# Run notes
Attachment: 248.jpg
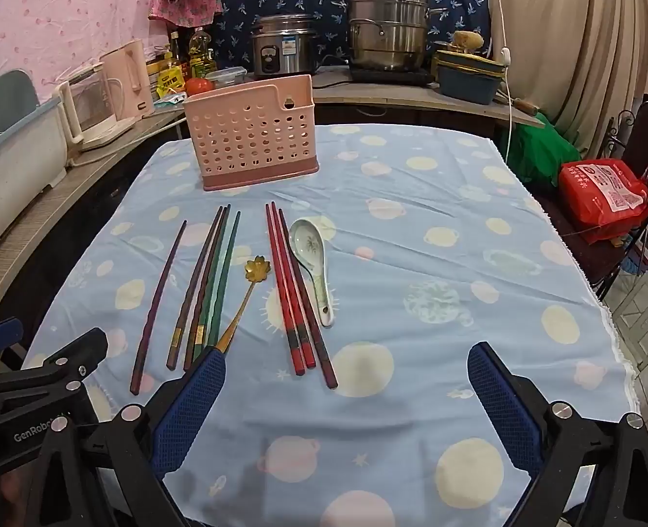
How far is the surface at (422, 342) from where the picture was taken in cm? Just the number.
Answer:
23.1
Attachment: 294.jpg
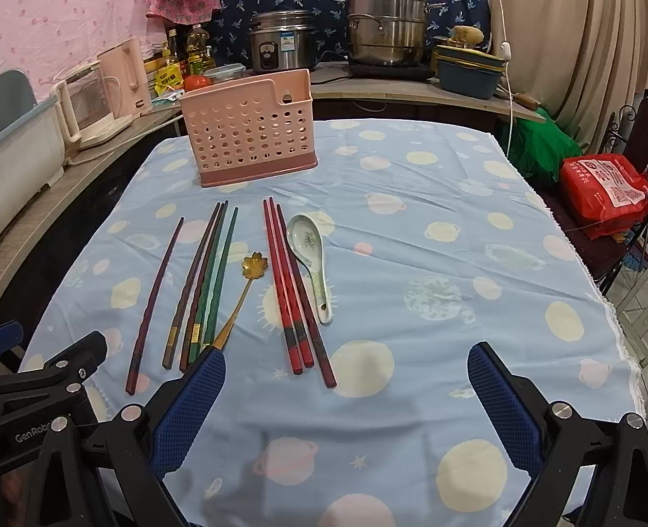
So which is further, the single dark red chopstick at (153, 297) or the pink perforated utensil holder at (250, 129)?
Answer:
pink perforated utensil holder
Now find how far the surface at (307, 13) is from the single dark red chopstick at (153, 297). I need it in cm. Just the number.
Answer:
107.7
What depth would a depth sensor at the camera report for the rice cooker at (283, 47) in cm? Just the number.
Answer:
85.1
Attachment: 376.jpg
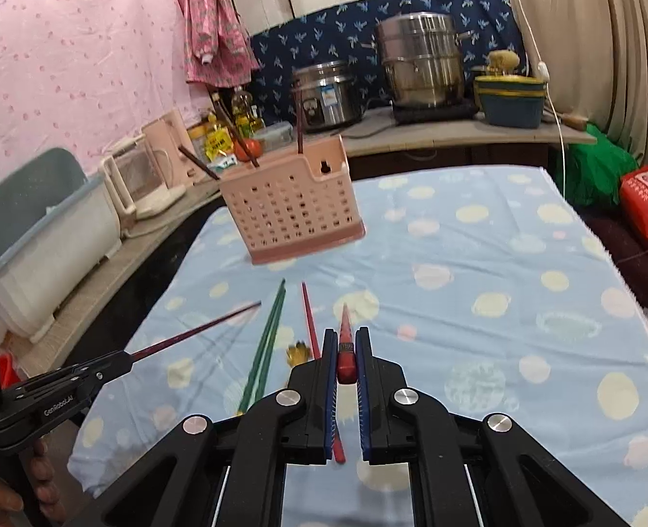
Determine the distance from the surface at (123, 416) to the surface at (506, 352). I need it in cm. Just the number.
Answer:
43.6
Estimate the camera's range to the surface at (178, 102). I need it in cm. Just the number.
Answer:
107.7
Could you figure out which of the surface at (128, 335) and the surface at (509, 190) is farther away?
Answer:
surface at (128, 335)
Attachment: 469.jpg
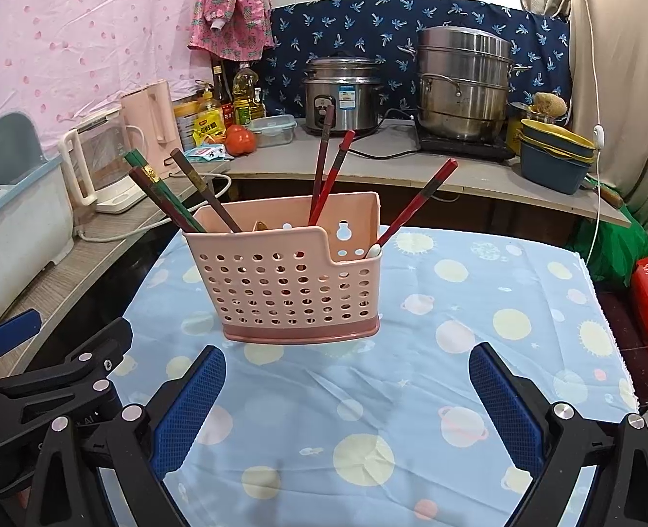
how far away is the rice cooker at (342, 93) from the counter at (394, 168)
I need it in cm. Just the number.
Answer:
33.6
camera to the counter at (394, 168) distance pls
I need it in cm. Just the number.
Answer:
66.3
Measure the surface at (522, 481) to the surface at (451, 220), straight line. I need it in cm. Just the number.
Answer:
67.5
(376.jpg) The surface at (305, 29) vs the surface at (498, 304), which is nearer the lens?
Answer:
surface at (498, 304)
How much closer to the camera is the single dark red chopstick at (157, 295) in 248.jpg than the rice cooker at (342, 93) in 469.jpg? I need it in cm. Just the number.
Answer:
51.2
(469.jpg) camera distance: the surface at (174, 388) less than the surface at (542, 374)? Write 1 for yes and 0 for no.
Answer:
1
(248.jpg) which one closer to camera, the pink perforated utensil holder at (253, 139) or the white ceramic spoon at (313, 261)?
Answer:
white ceramic spoon
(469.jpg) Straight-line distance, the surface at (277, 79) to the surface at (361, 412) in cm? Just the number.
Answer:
126.7
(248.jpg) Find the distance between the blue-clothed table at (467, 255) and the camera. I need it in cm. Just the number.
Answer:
30.0
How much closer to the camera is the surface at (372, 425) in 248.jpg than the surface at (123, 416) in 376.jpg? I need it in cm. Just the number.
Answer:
9.5
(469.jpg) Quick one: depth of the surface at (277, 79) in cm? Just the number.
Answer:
109.6
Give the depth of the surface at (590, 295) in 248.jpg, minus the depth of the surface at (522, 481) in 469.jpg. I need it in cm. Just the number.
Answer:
7.3
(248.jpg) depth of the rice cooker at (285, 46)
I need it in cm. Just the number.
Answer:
85.3
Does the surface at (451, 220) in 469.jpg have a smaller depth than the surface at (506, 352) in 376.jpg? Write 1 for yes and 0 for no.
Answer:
0
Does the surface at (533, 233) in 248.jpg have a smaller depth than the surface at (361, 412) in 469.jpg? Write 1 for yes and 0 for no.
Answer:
0
